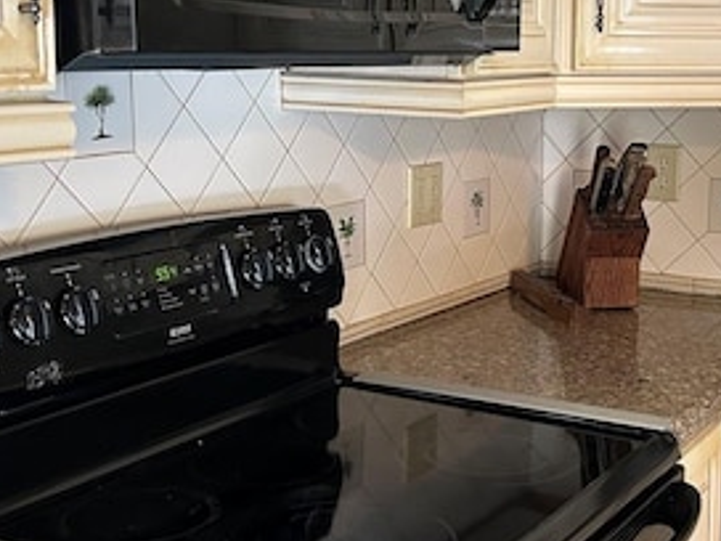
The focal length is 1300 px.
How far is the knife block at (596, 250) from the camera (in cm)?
233.0
